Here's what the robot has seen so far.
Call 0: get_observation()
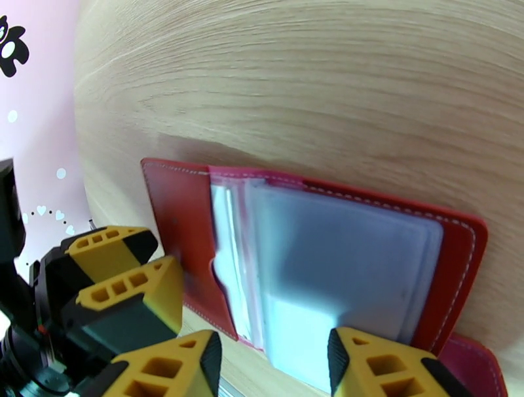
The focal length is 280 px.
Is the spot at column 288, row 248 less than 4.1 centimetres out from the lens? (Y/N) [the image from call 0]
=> N.
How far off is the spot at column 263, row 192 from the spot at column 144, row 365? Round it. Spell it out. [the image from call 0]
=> Seven centimetres.
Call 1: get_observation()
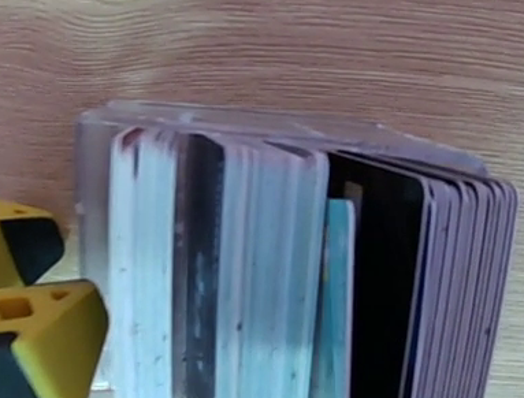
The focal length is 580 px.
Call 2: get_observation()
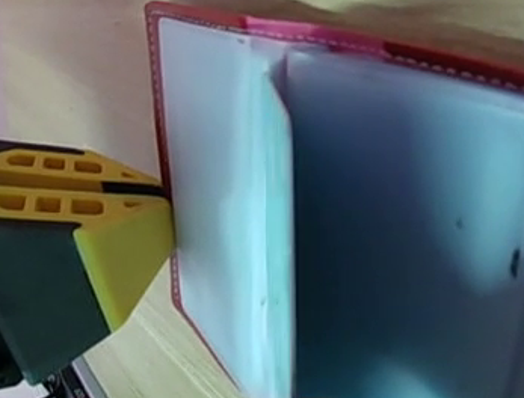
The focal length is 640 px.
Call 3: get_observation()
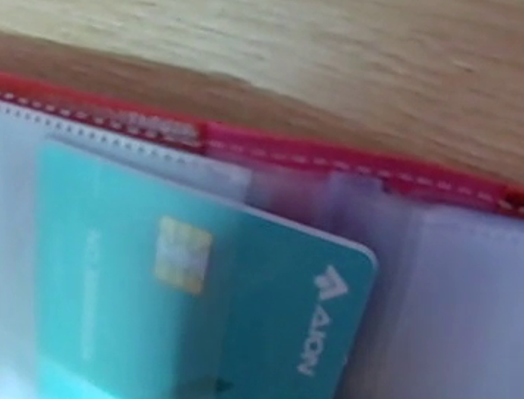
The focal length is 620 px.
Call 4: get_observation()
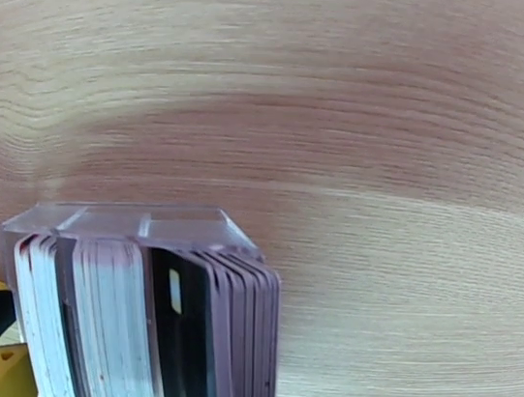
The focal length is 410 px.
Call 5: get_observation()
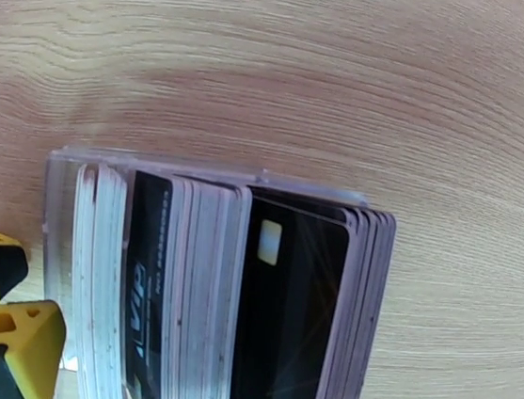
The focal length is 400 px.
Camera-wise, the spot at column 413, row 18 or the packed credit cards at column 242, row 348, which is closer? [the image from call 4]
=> The packed credit cards at column 242, row 348.
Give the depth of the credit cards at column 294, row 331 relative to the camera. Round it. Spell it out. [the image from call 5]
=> Nine centimetres.
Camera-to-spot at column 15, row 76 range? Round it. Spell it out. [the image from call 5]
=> Fifteen centimetres.
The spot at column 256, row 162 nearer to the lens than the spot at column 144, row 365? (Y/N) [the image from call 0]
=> N.
